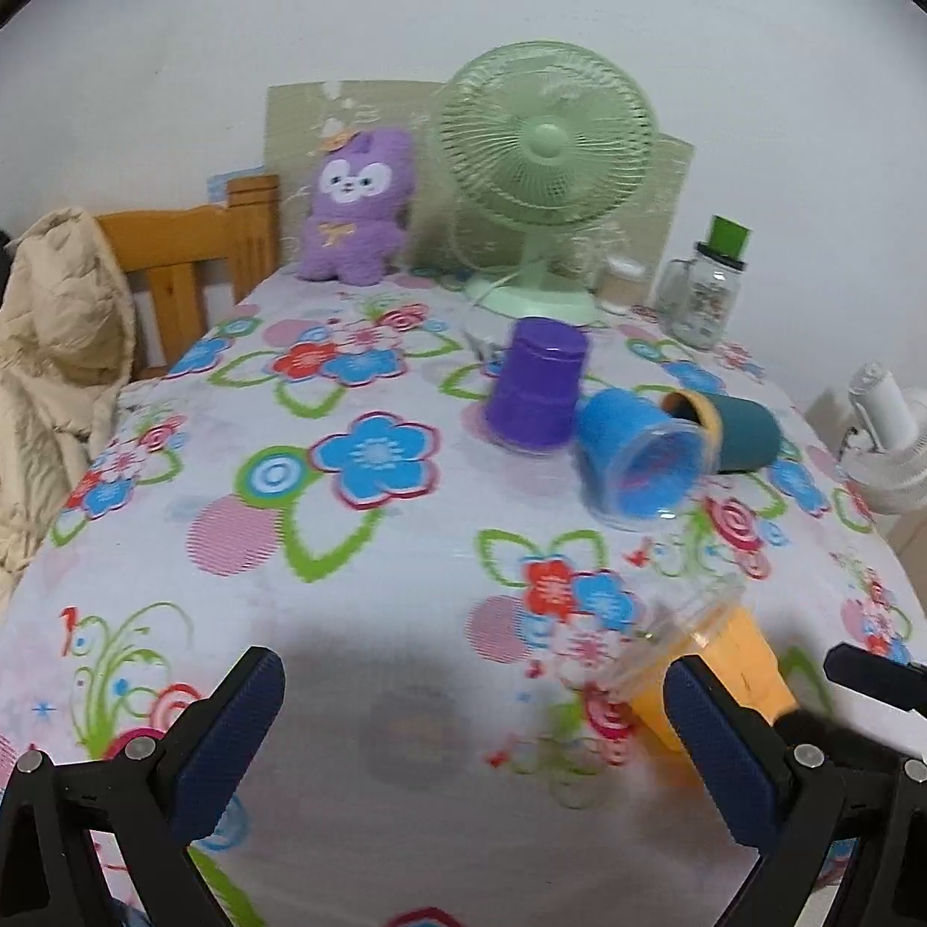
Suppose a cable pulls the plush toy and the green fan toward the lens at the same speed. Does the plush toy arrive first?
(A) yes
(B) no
B
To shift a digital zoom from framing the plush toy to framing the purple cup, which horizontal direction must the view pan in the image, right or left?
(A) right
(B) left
A
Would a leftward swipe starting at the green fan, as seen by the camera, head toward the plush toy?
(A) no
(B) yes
B
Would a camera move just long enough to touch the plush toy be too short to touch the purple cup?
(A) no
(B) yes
A
